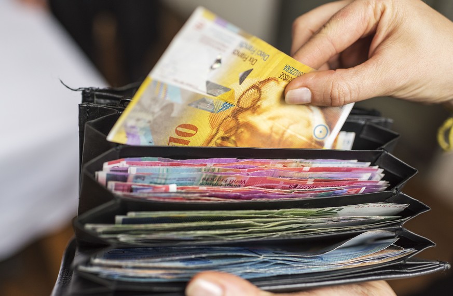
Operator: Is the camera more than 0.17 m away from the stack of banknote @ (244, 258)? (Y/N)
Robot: Y
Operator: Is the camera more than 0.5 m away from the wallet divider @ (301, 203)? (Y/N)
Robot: N
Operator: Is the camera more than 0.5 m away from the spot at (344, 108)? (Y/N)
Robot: N
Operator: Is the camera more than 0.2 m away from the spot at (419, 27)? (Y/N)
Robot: Y
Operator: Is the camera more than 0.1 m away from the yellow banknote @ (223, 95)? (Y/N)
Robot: Y
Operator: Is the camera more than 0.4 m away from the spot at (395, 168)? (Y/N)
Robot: N
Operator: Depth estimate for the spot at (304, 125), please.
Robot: ~0.268 m
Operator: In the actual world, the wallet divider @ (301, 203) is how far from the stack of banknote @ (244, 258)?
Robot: ~0.037 m
